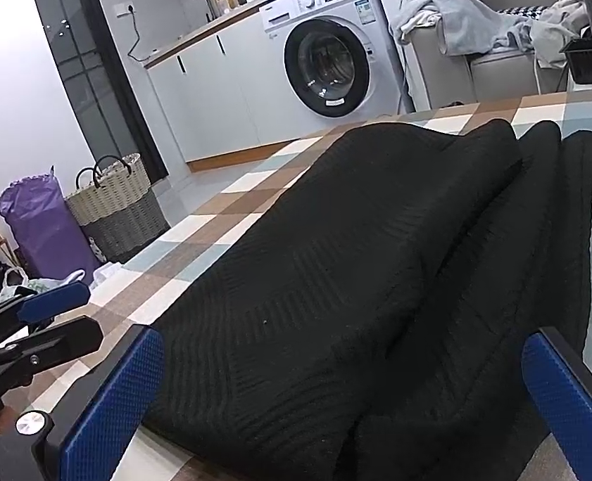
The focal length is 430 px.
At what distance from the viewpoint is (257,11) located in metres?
2.445

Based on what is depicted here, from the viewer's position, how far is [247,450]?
0.590 ft

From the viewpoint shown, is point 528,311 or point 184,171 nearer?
point 528,311

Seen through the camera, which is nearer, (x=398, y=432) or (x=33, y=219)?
(x=398, y=432)

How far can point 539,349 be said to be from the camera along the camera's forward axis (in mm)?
96

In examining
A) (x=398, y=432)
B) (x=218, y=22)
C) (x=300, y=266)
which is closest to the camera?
(x=398, y=432)

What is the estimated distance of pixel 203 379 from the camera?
9.75 inches

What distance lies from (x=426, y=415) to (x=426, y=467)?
26mm

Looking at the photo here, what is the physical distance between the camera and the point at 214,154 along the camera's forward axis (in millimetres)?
3378

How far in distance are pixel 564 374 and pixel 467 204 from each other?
200 mm

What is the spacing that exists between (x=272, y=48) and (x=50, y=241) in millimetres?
1722

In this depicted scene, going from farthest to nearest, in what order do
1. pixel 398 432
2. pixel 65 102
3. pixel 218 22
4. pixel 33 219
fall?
pixel 218 22 → pixel 65 102 → pixel 33 219 → pixel 398 432

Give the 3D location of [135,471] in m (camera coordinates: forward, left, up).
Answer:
(0.229, 0.103, -0.145)

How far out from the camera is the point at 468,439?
16.1cm

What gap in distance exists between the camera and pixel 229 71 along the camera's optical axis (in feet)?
9.292

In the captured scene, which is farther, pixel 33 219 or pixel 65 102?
pixel 65 102

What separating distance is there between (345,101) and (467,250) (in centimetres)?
216.5

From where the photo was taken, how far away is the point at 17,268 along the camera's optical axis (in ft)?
5.492

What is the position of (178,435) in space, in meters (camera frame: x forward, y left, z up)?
(0.223, 0.069, -0.111)

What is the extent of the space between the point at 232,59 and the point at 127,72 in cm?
102.5

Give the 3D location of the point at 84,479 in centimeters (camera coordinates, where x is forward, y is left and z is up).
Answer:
(6.9, 4.3, -4.8)

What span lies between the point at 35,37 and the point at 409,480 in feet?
8.520

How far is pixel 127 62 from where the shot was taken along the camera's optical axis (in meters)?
3.103
